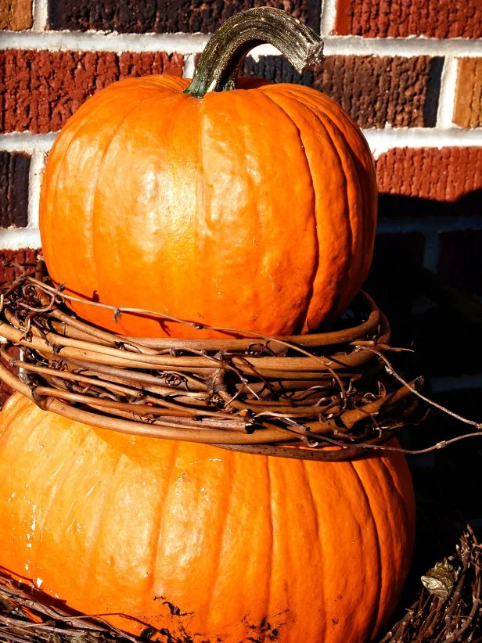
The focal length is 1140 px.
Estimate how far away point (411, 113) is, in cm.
119.1
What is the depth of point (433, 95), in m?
1.192
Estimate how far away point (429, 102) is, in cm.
119.3
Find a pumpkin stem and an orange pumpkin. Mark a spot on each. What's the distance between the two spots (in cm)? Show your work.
Pumpkin stem: at (248, 38), depth ≈ 89.0 cm
Orange pumpkin: at (211, 195), depth ≈ 84.4 cm
Difference in the image plane ≈ 13.0 cm
Depth difference = 89.0 - 84.4 = 4.6 cm
Distance = √(difference in the image plane² + depth difference²) = √(13.0² + 4.6²) = 13.8 cm
